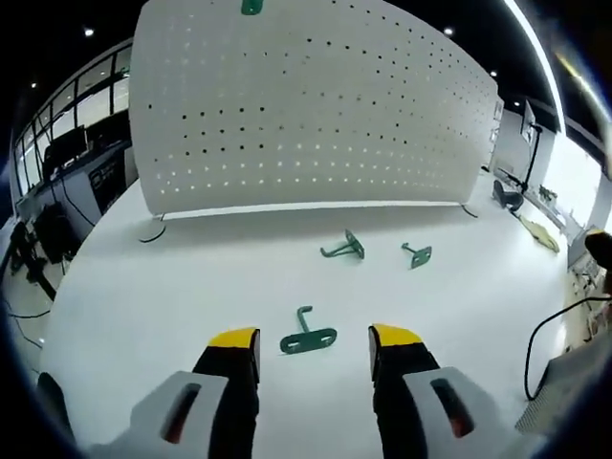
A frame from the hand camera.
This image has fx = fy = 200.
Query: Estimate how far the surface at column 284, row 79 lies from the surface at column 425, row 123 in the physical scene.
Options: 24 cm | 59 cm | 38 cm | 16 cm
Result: 24 cm
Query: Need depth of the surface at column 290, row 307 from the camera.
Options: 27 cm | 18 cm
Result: 18 cm
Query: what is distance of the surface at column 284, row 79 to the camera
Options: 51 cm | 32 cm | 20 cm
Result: 20 cm
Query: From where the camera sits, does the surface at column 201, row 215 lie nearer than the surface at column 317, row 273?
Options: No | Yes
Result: No
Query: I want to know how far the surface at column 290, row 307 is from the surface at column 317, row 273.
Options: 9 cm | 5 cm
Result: 5 cm
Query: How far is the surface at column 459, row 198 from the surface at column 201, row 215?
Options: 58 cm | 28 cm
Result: 58 cm
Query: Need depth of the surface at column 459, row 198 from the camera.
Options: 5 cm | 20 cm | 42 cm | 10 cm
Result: 42 cm
